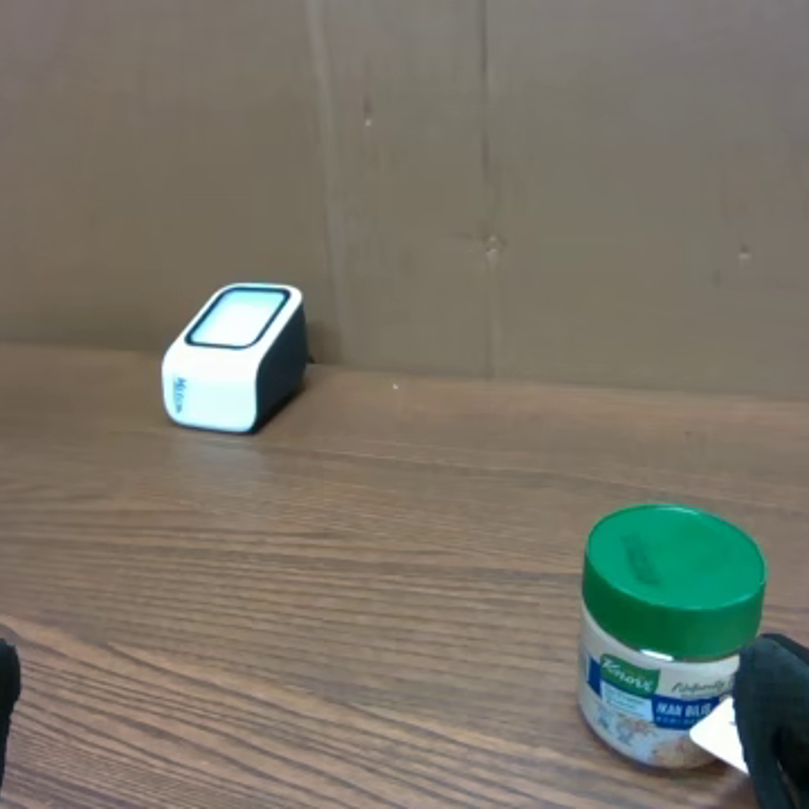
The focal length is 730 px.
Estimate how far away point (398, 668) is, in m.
0.345
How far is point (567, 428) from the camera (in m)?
0.554
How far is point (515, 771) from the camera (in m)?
0.290
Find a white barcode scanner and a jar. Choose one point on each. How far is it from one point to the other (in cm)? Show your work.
White barcode scanner: pixel (232, 367), depth ≈ 56.8 cm
Jar: pixel (673, 587), depth ≈ 26.0 cm
Offset across the image ≈ 24.2 cm
Depth offset = 56.8 - 26.0 = 30.8 cm
Straight-line distance = sqrt(offset across the image^2 + depth offset^2) = sqrt(24.2^2 + 30.8^2) = 39.2 cm
